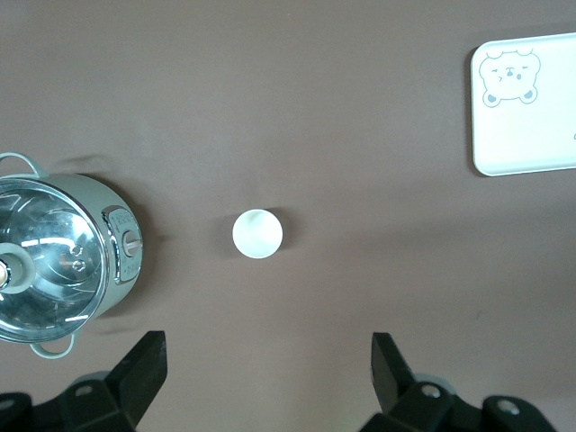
**Question:** Would a finger opening of 6 centimeters be wide enough for the round white cup?
**Answer:** no

**Question:** Direction in the image for moving the round white cup to the cream bear-printed tray at pixel (523, 76)? Answer up or down.
**Answer:** up

**Question:** With the round white cup as reference, answer right or left: where is the cream bear-printed tray at pixel (523, 76) in the image?
**Answer:** right

